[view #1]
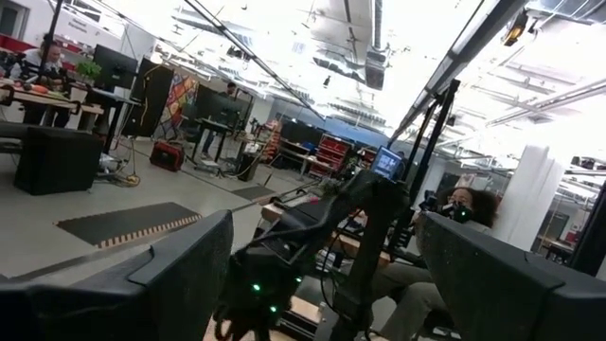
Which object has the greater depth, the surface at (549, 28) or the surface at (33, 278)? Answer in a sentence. In terms of distance to the camera, between the surface at (549, 28) and the surface at (33, 278) the larger belongs to the surface at (549, 28).
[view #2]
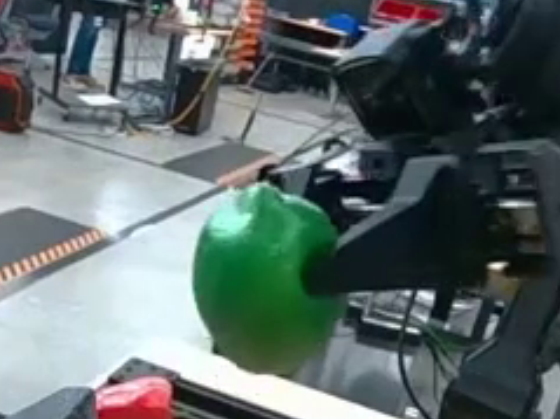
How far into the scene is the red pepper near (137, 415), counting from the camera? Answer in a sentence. The estimated depth of the red pepper near (137, 415) from the camera is 0.69 m.
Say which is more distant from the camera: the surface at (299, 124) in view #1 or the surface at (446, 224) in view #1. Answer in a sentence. Comparing the surface at (299, 124) in view #1 with the surface at (446, 224) in view #1, the object at greater depth is the surface at (299, 124) in view #1.
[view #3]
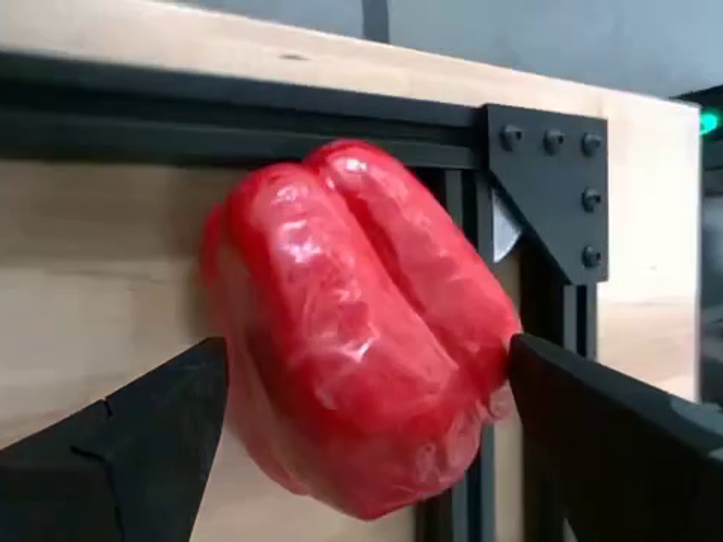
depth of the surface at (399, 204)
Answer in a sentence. In this image, the depth of the surface at (399, 204) is roughly 0.11 m.
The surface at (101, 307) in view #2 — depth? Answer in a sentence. From the look of it, the surface at (101, 307) in view #2 is 2.93 m from the camera.
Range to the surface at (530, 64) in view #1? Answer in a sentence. The z-distance from the camera to the surface at (530, 64) in view #1 is 3.58 m.
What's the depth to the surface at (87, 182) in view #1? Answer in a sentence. From where the picture was taken, the surface at (87, 182) in view #1 is about 3.11 m away.
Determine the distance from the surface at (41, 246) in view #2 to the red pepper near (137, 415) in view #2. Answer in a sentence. The straight-line distance between the surface at (41, 246) in view #2 and the red pepper near (137, 415) in view #2 is 2.86 m.
